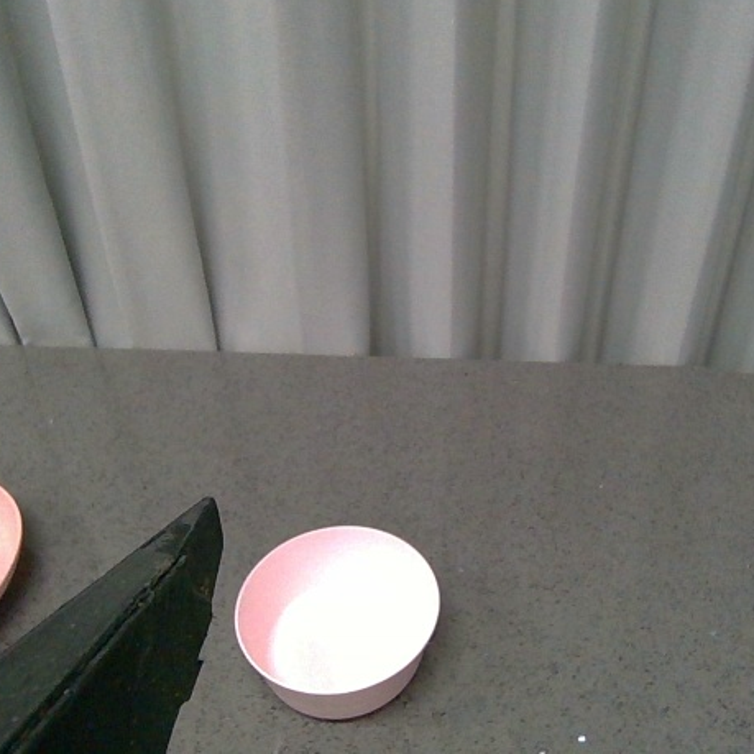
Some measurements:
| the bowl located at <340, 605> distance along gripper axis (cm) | 22.4 |
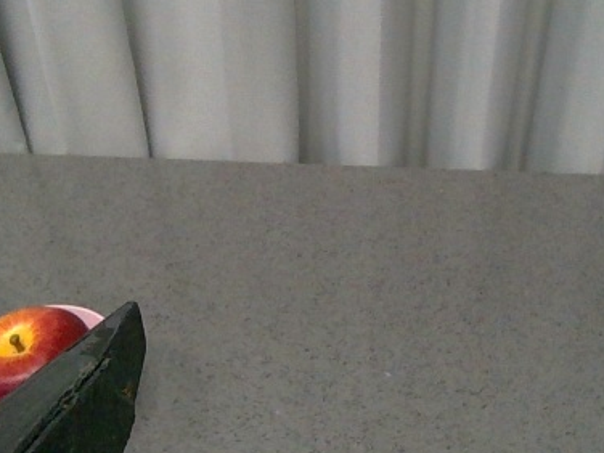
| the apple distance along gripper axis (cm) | 21.0 |
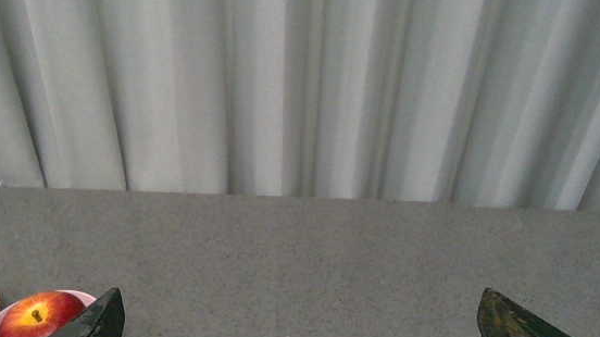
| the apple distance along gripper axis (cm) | 21.0 |
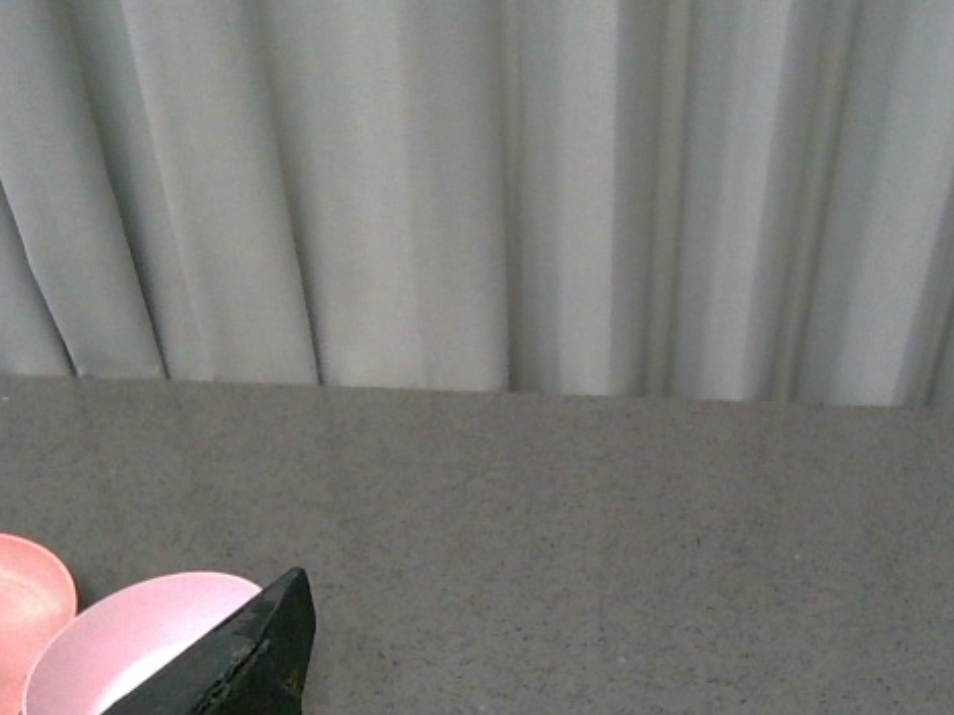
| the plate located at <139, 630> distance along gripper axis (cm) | 25.1 |
